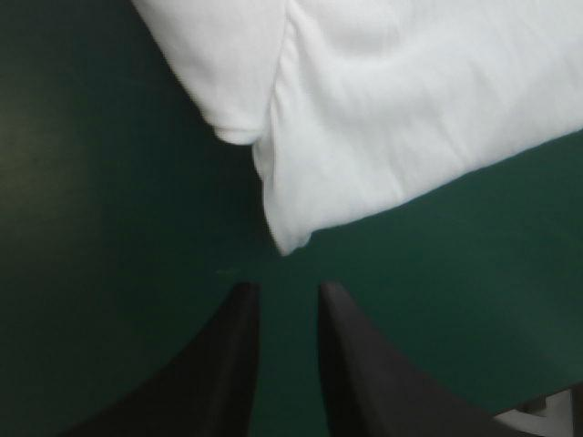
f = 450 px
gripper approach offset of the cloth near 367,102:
4.4 cm.
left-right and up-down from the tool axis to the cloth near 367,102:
2.4 cm right, 4.9 cm up.
